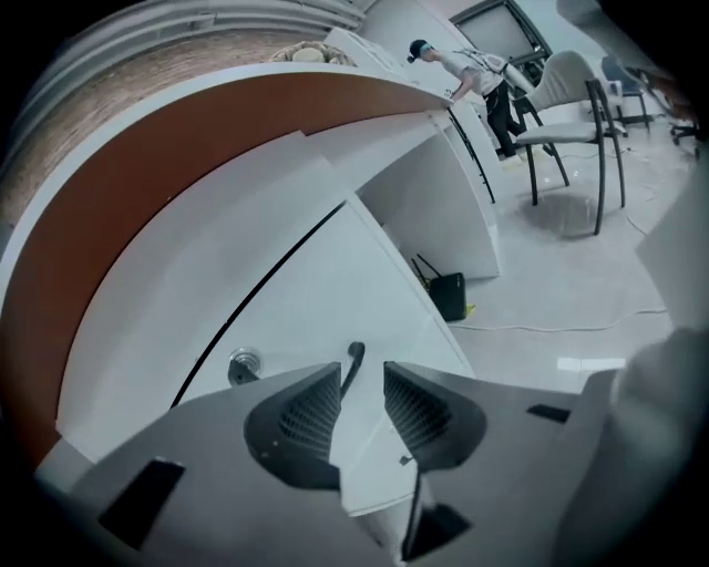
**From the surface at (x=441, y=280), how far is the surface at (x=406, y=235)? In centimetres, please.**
29.1 centimetres

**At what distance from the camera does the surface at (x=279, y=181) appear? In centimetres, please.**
10.1 centimetres

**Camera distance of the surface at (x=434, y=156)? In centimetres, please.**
43.6 centimetres

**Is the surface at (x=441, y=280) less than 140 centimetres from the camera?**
Yep

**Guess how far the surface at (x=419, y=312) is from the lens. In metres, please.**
0.192 metres

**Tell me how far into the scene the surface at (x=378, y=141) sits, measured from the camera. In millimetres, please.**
192 millimetres

